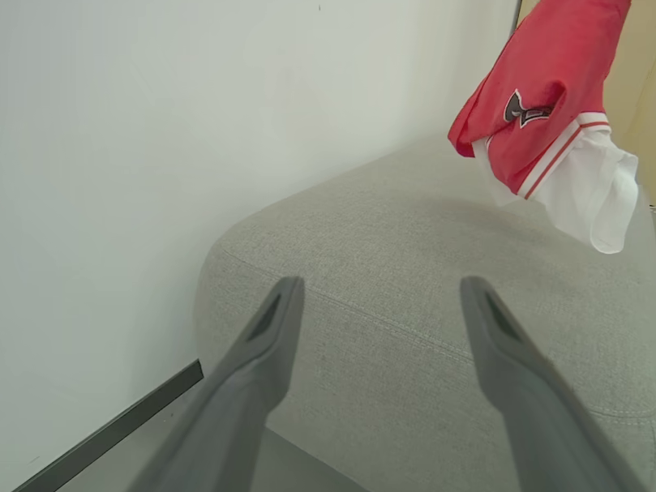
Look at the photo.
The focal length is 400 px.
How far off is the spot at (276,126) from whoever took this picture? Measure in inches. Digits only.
25.1
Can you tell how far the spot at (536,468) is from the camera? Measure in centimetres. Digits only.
6.1
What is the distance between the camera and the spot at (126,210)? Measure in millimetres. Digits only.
494
